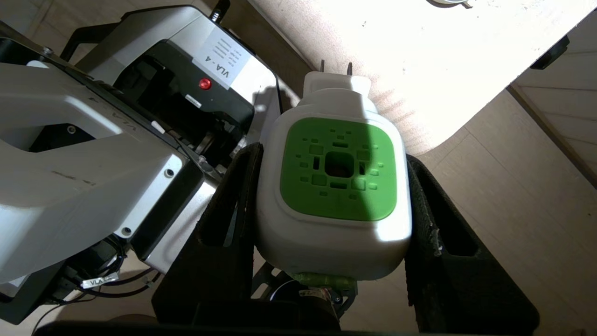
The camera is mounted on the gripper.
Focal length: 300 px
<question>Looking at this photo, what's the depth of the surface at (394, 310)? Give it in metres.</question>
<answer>1.252 m.</answer>
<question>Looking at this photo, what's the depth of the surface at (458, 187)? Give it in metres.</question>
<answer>1.021 m.</answer>
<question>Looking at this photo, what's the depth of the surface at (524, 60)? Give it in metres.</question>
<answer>0.228 m.</answer>
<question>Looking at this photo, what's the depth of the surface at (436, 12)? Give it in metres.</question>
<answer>0.220 m.</answer>
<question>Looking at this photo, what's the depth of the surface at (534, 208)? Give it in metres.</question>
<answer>1.040 m.</answer>
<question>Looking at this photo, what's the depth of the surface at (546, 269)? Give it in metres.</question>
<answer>1.119 m.</answer>
